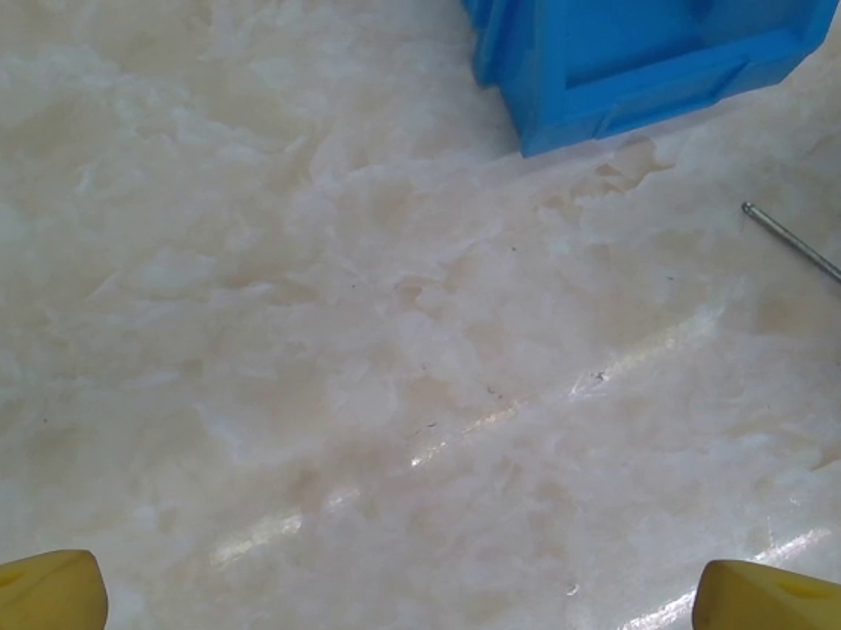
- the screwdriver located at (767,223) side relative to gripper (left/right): Right
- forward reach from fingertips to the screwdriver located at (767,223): 270mm
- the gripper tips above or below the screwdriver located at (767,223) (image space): Below
